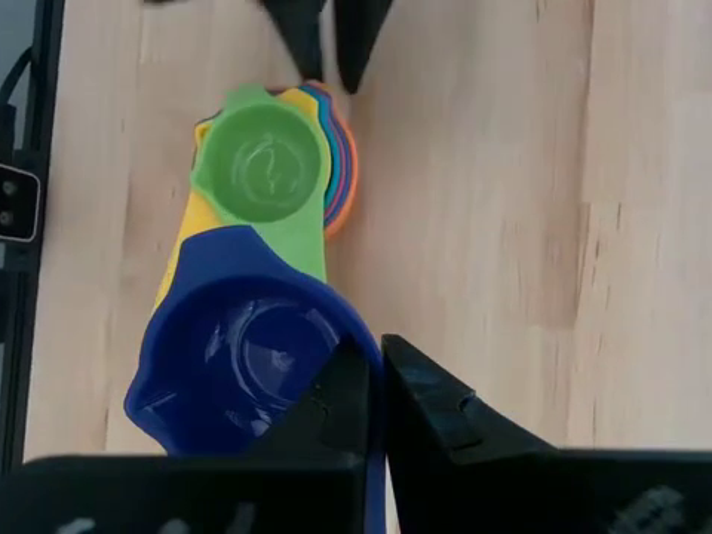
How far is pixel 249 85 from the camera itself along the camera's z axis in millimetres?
300

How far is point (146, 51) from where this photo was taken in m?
0.306

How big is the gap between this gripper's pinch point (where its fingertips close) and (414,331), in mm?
180

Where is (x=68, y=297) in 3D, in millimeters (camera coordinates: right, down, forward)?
(-187, 20, 302)

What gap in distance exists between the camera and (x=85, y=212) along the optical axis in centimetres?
30.3

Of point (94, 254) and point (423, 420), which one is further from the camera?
point (94, 254)

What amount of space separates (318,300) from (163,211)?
23.2 cm

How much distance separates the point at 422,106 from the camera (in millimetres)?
292

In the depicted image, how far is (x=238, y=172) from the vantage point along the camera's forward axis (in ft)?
0.751

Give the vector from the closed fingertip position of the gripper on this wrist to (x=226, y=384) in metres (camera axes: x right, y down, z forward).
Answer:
(-0.036, 0.010, 0.006)

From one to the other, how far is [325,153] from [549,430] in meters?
0.200

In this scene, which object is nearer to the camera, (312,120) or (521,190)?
(312,120)

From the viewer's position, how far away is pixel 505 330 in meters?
0.283

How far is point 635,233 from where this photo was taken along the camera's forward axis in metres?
0.280

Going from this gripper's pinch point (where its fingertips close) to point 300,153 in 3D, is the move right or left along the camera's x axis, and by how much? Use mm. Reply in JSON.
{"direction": "left", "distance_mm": 31}

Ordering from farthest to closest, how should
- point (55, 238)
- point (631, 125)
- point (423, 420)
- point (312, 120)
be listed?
point (55, 238)
point (631, 125)
point (312, 120)
point (423, 420)

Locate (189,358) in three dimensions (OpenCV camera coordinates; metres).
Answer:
(-0.039, 0.021, 0.110)

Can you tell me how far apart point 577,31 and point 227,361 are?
0.285 m

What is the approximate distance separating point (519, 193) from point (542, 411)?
126 millimetres

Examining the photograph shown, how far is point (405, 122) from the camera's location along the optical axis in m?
0.292

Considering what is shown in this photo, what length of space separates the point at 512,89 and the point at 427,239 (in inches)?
4.00

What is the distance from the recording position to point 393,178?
29.1 centimetres

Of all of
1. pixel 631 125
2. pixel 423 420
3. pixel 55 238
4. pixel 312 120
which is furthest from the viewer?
pixel 55 238

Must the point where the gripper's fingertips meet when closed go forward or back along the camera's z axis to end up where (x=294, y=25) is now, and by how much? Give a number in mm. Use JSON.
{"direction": "forward", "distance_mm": 109}

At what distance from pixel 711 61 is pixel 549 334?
0.180 metres

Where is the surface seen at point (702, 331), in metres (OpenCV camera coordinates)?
(0.193, 0.036, 0.276)

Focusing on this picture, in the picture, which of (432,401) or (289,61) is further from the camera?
(289,61)
